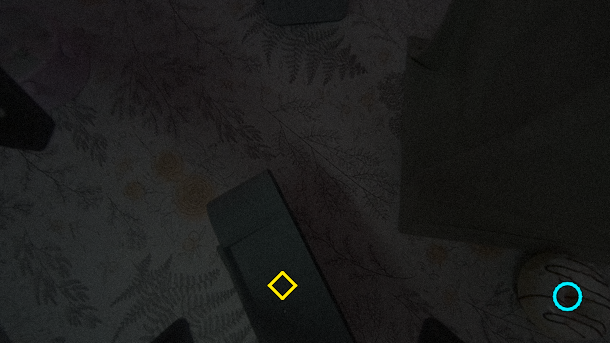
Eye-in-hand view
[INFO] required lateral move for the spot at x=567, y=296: right
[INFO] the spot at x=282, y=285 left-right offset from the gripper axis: 0.013 metres to the left
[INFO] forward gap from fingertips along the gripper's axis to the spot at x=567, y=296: 0.096 metres
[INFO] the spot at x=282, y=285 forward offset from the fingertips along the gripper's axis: 0.027 metres
